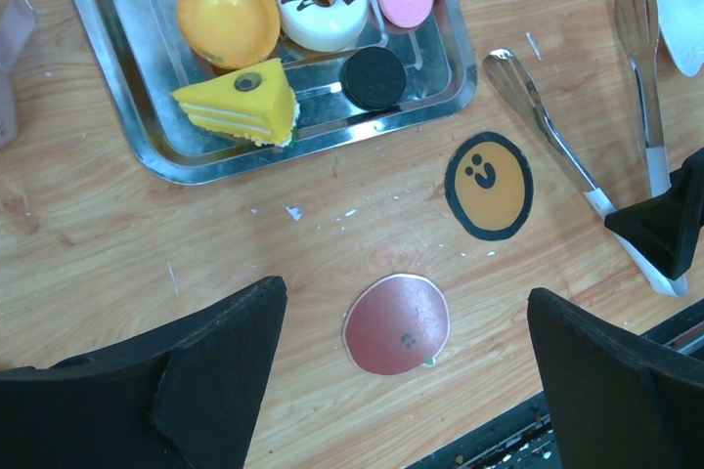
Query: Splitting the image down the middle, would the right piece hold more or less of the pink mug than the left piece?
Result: Less.
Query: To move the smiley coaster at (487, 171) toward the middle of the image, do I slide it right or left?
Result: Left.
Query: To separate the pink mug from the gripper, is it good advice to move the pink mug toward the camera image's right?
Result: No.
